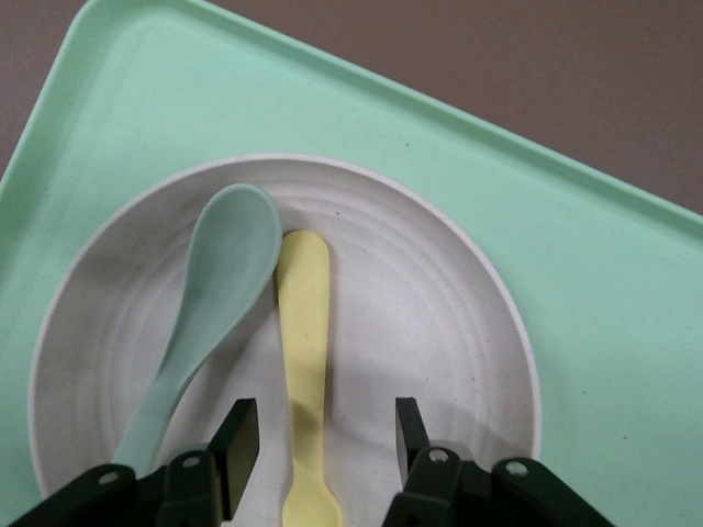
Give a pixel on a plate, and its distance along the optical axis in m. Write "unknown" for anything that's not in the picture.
(439, 318), 0.18 metres
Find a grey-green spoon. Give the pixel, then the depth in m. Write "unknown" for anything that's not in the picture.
(214, 298), 0.17 metres
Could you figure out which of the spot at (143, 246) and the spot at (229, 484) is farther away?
spot at (143, 246)
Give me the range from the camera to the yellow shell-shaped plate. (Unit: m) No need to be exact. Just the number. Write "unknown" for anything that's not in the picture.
unknown
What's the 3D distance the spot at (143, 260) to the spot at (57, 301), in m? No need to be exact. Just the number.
0.03
